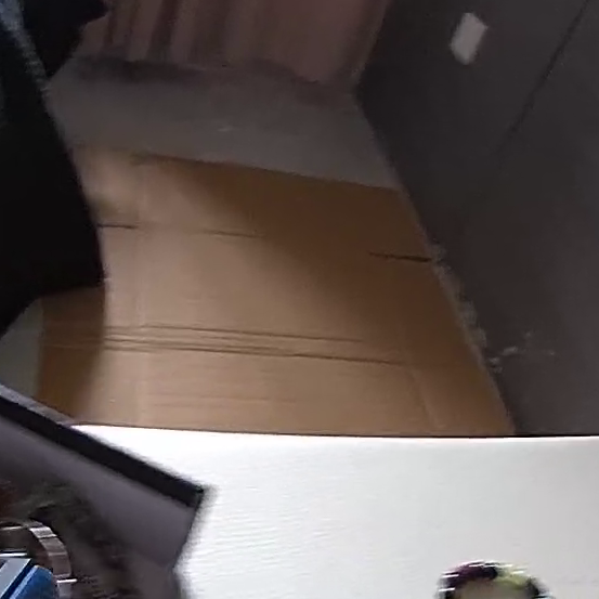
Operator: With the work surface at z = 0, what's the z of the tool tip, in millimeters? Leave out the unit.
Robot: 119
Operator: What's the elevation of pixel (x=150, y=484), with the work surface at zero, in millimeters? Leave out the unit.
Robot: 52
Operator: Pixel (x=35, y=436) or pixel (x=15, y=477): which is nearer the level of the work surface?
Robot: pixel (x=15, y=477)
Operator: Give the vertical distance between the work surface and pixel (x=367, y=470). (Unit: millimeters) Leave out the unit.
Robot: 0
